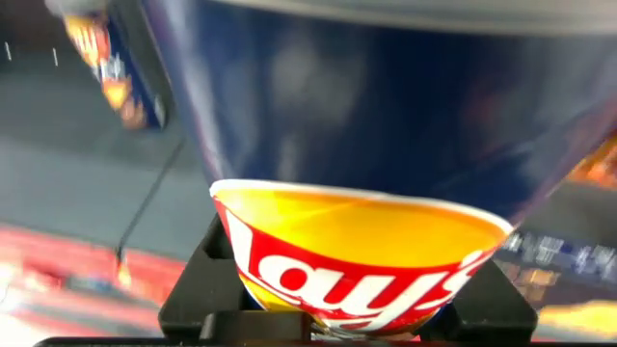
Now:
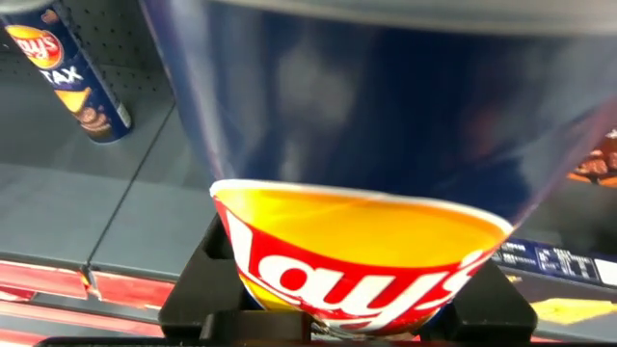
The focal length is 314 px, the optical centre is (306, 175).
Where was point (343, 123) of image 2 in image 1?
on the gripper
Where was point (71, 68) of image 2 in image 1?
[117, 65]
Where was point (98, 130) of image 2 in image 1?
[136, 123]
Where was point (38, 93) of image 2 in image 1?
[84, 90]
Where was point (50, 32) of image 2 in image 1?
[102, 32]
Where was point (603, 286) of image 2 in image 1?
out of view
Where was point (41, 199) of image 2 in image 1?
[83, 185]
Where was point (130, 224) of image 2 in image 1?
[161, 211]
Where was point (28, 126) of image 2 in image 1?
[74, 119]
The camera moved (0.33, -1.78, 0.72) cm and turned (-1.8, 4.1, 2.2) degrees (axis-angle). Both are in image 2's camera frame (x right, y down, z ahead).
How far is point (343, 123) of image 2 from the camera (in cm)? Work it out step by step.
In image 1: it moves with the camera, so can't triangulate
Depth by eye: about 3.9 cm
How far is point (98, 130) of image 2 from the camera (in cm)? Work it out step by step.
In image 1: (136, 123)
Lens distortion: small
Corrected for the turn = (136, 123) rotated by (1.8, -4.1, -2.2) degrees = (102, 118)
Shift in y = 118 - 130 = -12 px
Pixels from centre = 118 - 175 = -57 px
Depth = (focal length * move down - pixels from centre * move ahead) / shift = (314 * (-1.78) - (-57) * 0.72) / (-12) = (-558.92 - (-41.04)) / (-12) = -517.88 / (-12) = 43.2 cm
